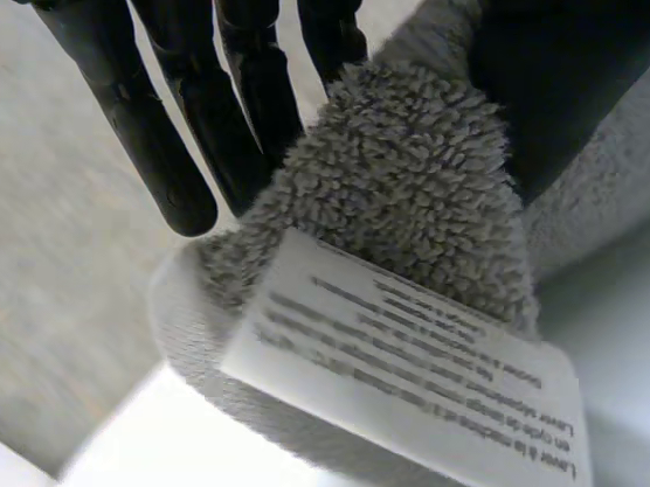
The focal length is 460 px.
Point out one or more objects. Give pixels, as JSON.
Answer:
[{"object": "grey towel", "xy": [410, 194]}, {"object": "white care label", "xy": [405, 383]}]

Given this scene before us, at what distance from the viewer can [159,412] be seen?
47.0 centimetres

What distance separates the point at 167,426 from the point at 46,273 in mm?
264

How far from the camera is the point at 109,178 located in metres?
0.562

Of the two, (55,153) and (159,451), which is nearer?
(159,451)

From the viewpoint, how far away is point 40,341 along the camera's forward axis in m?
0.554

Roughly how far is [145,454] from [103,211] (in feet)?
0.977

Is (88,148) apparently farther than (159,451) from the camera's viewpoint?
Yes

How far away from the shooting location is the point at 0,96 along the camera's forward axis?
1.688ft

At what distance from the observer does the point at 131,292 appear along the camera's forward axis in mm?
585

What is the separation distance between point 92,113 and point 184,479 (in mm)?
436

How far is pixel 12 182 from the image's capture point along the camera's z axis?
1.729ft

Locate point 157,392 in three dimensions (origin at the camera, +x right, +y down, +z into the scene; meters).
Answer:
(-0.194, 0.173, 0.529)

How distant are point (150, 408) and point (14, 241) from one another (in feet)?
0.840

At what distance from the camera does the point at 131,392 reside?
1.953 ft

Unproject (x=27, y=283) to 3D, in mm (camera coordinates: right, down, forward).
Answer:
(-357, 48, 543)

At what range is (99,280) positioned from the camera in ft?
1.871

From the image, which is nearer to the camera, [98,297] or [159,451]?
[159,451]
